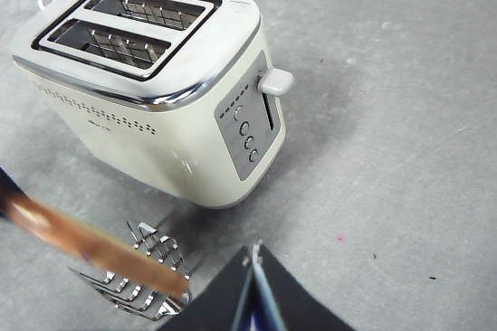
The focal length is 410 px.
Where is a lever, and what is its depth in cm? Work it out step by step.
Location: (275, 80)
Edges: (261, 77), (290, 87)
Size in pixels = √((290 − 261)² + (87 − 77)²) = 31 px
Real size ≈ 2.8 cm
Distance from the camera = focal length × real size ÷ size in pixels = 410 × 2.8 ÷ 31 = 37.0 cm
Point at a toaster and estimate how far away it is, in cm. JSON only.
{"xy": [165, 98], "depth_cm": 31.5}
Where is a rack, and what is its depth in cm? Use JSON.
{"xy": [149, 301], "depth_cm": 41.1}
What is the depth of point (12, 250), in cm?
48.1
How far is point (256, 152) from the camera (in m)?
0.417
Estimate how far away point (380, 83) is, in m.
0.517
